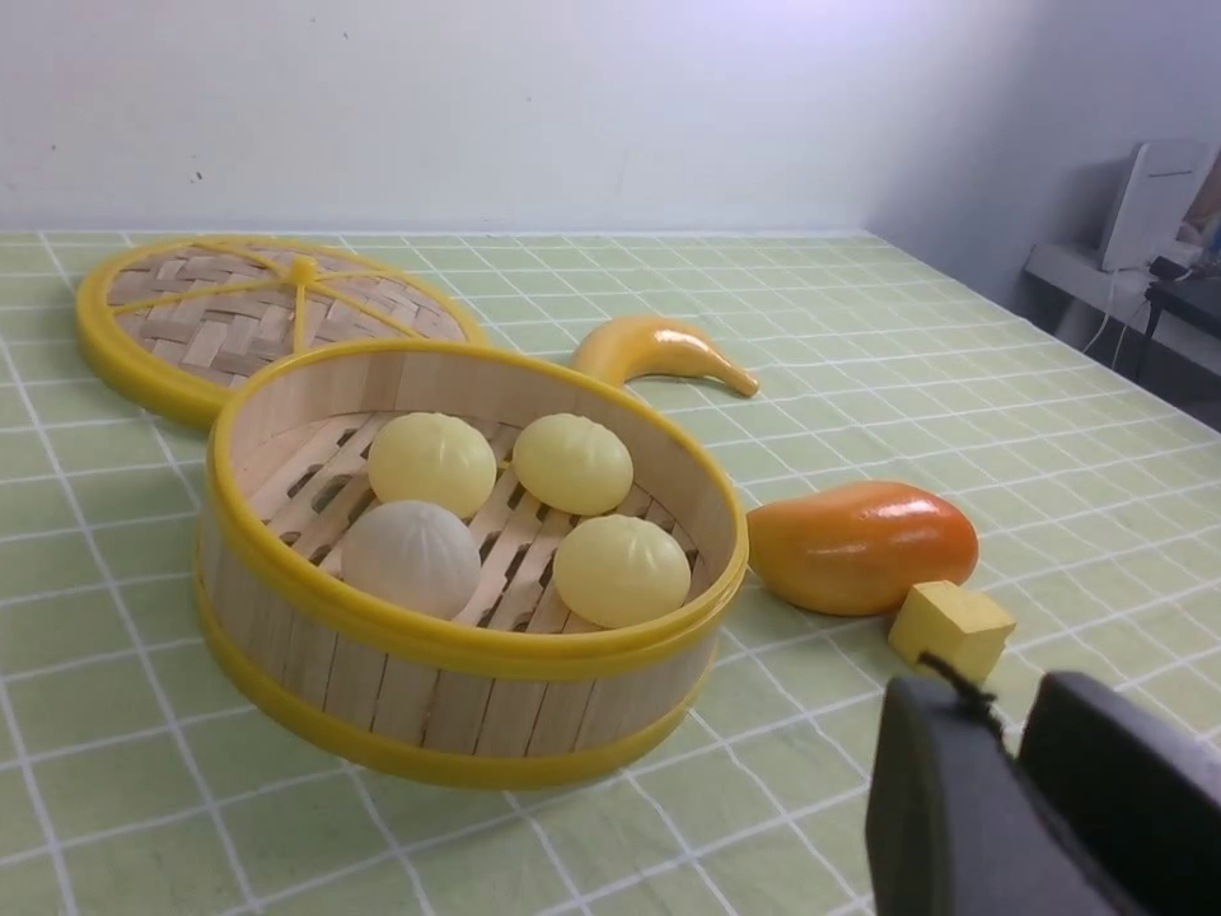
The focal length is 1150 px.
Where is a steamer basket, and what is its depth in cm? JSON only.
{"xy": [510, 697], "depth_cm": 38.4}
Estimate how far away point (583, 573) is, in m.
0.432
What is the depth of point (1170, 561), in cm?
68.4
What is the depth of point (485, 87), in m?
0.817
